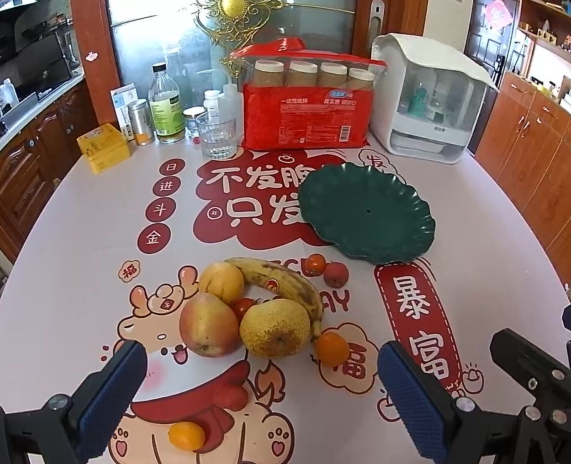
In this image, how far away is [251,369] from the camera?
0.282 meters

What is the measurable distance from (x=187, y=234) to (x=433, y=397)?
40.0 cm

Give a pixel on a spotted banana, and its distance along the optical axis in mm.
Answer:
(283, 283), 329 mm

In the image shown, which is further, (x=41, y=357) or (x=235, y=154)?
(x=235, y=154)

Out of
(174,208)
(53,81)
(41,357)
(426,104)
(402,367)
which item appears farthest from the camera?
(53,81)

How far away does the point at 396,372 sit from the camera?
0.301 feet

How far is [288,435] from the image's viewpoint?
0.234 meters

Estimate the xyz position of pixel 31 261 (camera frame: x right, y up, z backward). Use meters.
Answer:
(-0.455, -0.037, -0.350)

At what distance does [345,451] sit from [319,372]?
0.097m

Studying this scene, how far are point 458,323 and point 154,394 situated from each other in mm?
412

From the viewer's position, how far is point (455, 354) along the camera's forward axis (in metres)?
0.304

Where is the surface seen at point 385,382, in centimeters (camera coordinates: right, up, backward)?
(4.3, -6.0, -9.9)

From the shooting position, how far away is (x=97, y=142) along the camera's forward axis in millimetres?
540

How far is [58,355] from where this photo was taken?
25.2 centimetres

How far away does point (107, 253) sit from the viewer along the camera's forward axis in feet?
1.231

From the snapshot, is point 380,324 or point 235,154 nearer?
point 380,324

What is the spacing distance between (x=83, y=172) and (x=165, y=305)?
1.492 feet

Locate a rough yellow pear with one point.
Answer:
(274, 329)

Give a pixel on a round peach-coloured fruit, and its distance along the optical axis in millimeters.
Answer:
[222, 281], 301 millimeters

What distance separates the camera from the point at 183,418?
0.765 ft

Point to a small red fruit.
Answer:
[231, 397]
